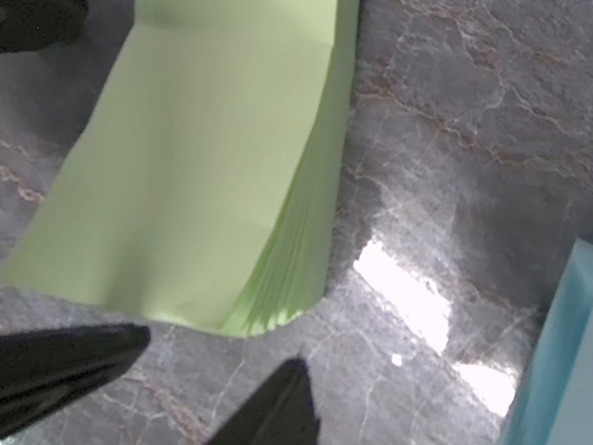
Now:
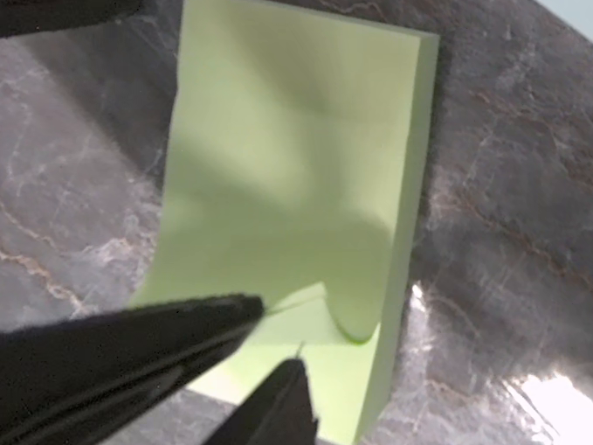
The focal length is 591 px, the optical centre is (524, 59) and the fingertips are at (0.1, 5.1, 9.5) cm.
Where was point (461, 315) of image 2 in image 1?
[384, 189]
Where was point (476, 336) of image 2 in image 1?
[398, 207]
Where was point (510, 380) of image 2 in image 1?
[428, 243]
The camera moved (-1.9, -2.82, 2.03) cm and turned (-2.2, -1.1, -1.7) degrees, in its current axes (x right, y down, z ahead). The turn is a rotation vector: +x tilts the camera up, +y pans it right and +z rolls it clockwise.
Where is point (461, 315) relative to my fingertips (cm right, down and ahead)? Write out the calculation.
Match in image 1: (384, 189)
Lens distortion: small
Without the rotation = (384, 189) rotated by (2.2, 1.1, 1.7) degrees = (394, 161)
Parallax in y = 161 − 315 = -154 px
Pixels from centre = 161 − 59 = 102 px
Depth = (focal length × move down − pixels from centre × move ahead) / parallax = (591 × (-2.82) − 102 × 2.03) / (-154) = (-1666.62 − 207.06) / (-154) = -1873.68 / (-154) = 12.2 cm
Right of the camera ≈ -1.3 cm
Down from the camera ≈ 4.9 cm
From the fingertips = (right, down, depth) − fingertips = (-1.3, 4.9, 12.2) − (0.1, 5.1, 9.5) = (-1.4, -0.2, 2.7) cm
Would closing now pinch that exact spot? no
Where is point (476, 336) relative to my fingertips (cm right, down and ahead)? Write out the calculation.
Match in image 1: (398, 207)
Lens distortion: small
Without the rotation = (398, 207) rotated by (2.2, 1.1, 1.7) degrees = (407, 179)
Parallax in y = 179 − 336 = -157 px
Pixels from centre = 179 − 59 = 120 px
Depth = (focal length × move down − pixels from centre × move ahead) / parallax = (591 × (-2.82) − 120 × 2.03) / (-157) = (-1666.62 − 243.6) / (-157) = -1910.22 / (-157) = 12.2 cm
Right of the camera ≈ -1.0 cm
Down from the camera ≈ 5.3 cm
From the fingertips = (right, down, depth) − fingertips = (-1.0, 5.3, 12.2) − (0.1, 5.1, 9.5) = (-1.1, 0.2, 2.7) cm
Would closing now pinch that exact spot? no
